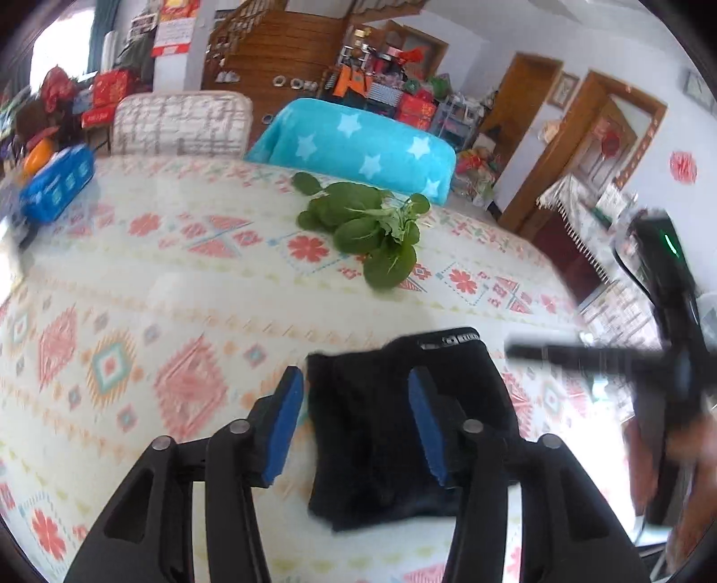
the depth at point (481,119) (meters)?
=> 2.887 m
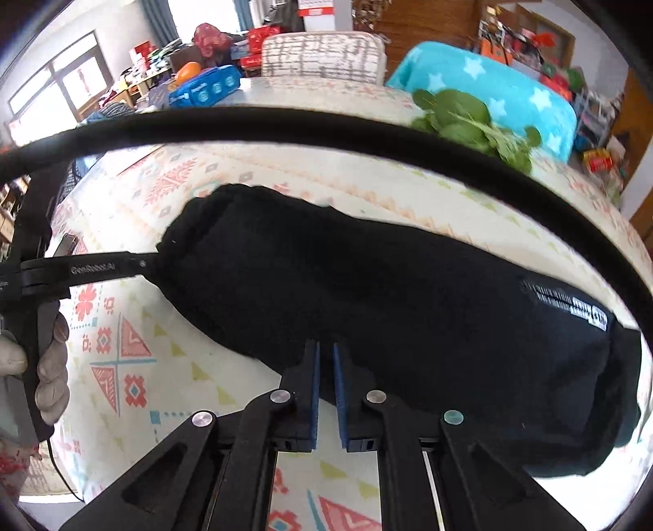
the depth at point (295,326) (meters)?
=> 0.151 m
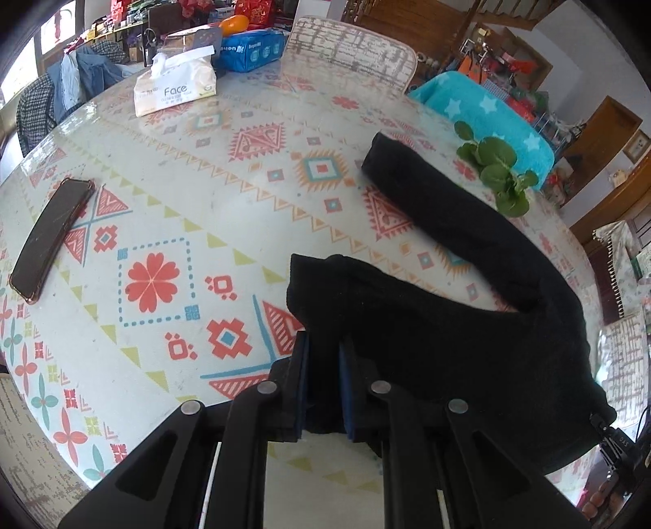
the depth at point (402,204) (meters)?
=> 0.264 m
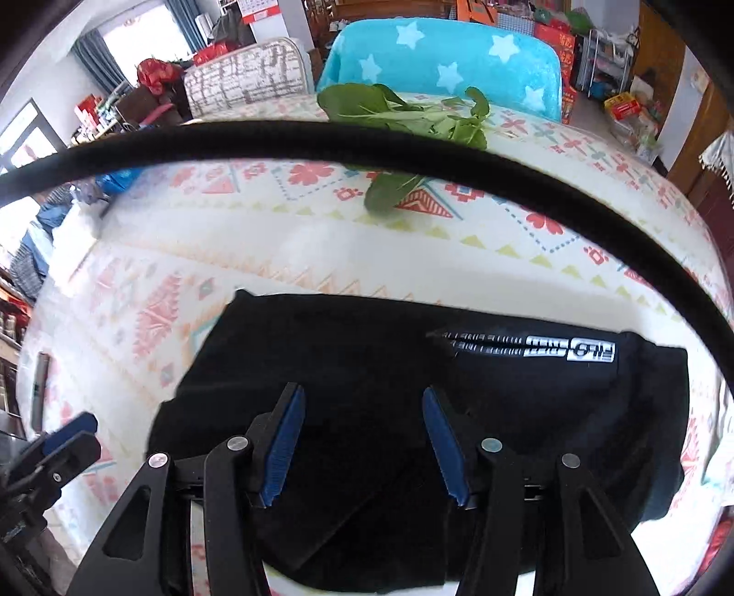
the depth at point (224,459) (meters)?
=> 0.065 m
